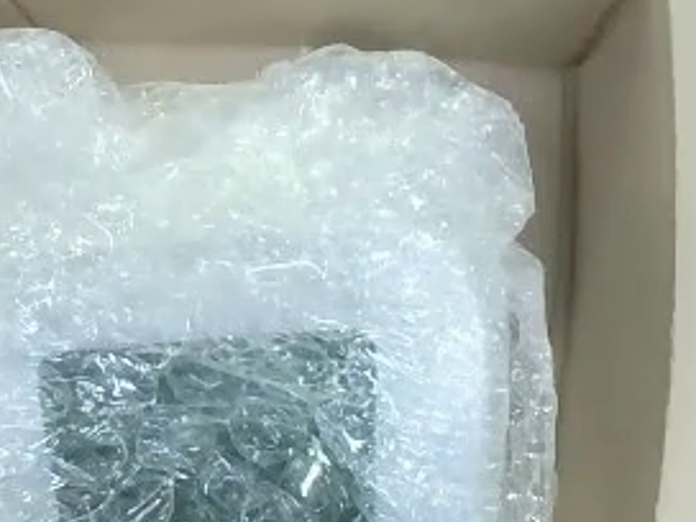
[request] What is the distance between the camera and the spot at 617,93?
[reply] Approximately 302 millimetres.
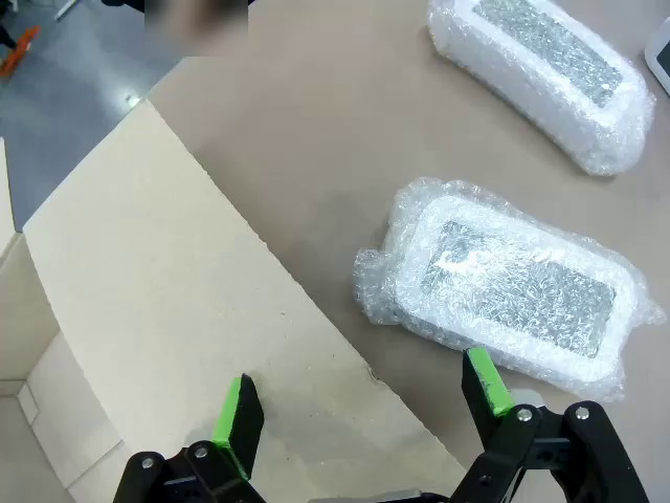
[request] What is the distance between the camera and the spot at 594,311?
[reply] Approximately 195 millimetres.
